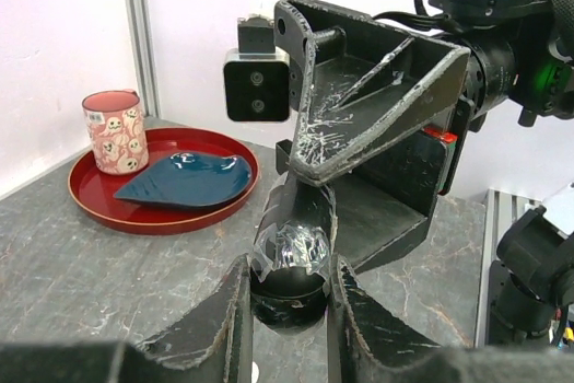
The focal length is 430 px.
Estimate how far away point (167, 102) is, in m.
0.938
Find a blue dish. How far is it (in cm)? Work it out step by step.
Location: (185, 178)
Edge pixels: (131, 180), (249, 180)
Apparent span = 249 - 131 = 118 px
Real span: about 18.3 cm
Depth = focal length * real span / apparent span = 430 * 18.3 / 118 = 66.7 cm
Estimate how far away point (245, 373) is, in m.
0.099
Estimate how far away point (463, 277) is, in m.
0.589
